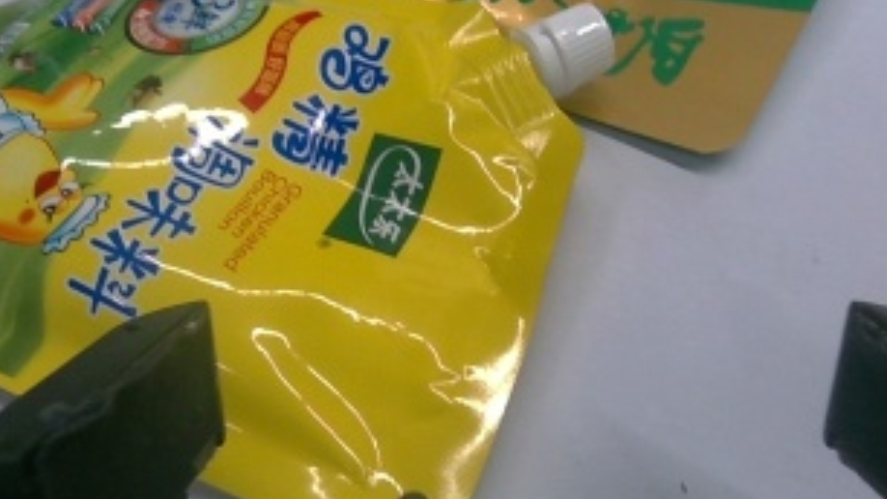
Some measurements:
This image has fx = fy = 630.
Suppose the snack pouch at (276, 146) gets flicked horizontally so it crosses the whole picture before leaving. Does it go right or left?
right

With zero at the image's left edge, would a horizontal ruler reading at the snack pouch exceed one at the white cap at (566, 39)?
no

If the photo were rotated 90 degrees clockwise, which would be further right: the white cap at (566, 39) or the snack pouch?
the white cap

